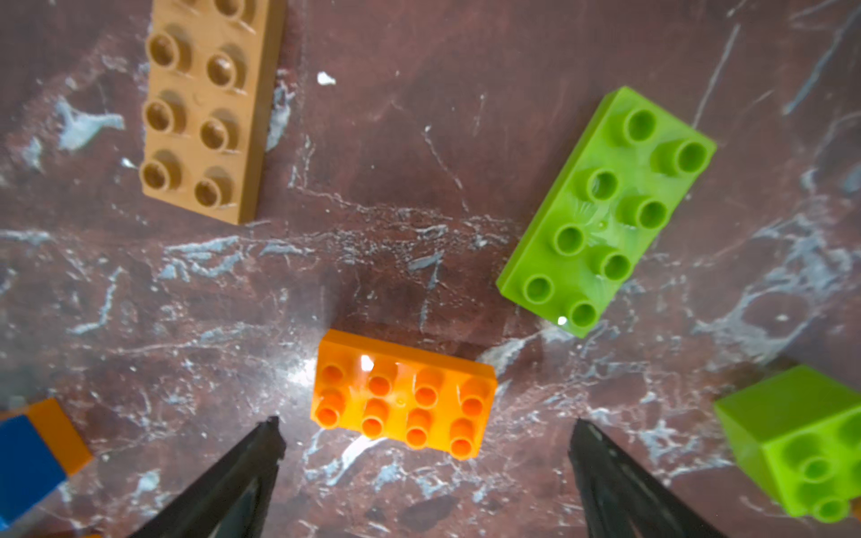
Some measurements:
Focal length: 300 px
Where does the lime-green brick seen at (638, 159) sit relative to the end effector, in its frame, along all three axes? Use a full sentence. In the tool frame, the lime-green brick seen at (638, 159) is offset from the fingertips by 6.0 centimeters right, 7.4 centimeters up and 2.6 centimeters forward.
How distant is the orange brick seen at (393, 391) from the gripper fingertips? Use a full sentence. The straight-line distance between the gripper tips and the orange brick seen at (393, 391) is 1.6 centimeters.
